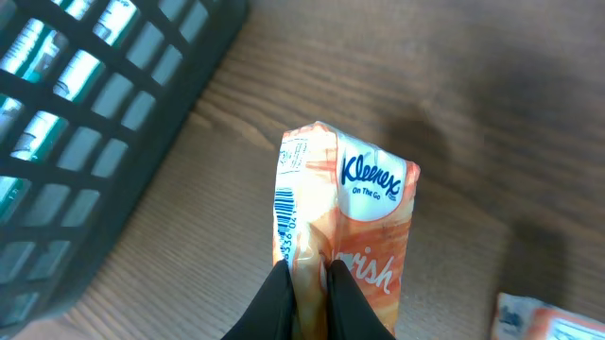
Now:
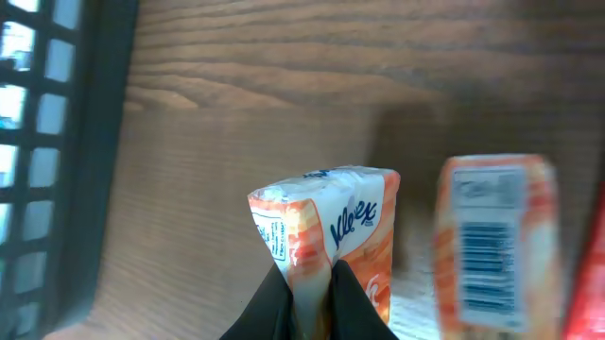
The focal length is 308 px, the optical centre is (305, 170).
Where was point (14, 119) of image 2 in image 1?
[111, 109]
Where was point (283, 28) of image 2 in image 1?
[383, 119]
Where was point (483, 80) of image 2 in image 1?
[544, 234]
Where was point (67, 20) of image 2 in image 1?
[188, 32]
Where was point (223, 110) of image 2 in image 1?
hidden
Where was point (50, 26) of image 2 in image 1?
[175, 35]
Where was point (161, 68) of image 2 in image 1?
[244, 98]
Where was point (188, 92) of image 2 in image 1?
[269, 133]
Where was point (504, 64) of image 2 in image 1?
[562, 228]
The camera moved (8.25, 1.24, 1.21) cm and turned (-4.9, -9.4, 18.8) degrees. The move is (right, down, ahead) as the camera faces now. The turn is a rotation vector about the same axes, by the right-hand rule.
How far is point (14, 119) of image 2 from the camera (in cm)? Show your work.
In image 1: (111, 109)
Lens distortion: small
Corrected for the turn = (111, 109) rotated by (4.9, 9.4, -18.8) degrees = (161, 142)
Disparity in x = 161 − 14 = 147 px
Pixels from centre = 161 − 305 = -144 px
Depth = (focal length × move right − pixels from centre × move ahead) ÷ disparity = (308 × 8.25 − (-144) × 1.21) ÷ 147 = (2541 − (-174.24)) ÷ 147 = 2715.24 ÷ 147 = 18.5 cm
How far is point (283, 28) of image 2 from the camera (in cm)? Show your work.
In image 1: (383, 119)
Lens distortion: small
Corrected for the turn = (383, 119) rotated by (4.9, 9.4, -18.8) degrees = (414, 55)
Disparity in x = 414 − 283 = 131 px
Pixels from centre = 414 − 305 = 109 px
Depth = (focal length × move right − pixels from centre × move ahead) ÷ disparity = (308 × 8.25 − 109 × 1.21) ÷ 131 = (2541 − 131.89) ÷ 131 = 2409.11 ÷ 131 = 18.4 cm
